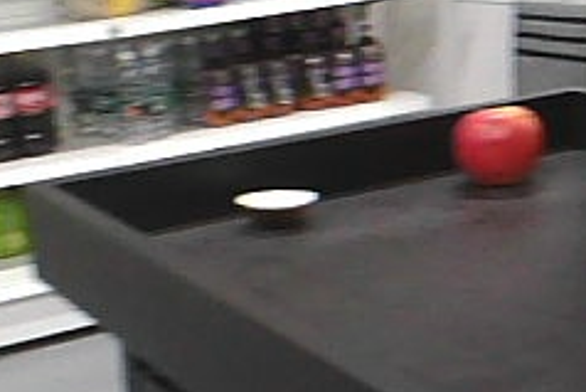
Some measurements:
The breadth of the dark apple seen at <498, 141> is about 0.10 meters.
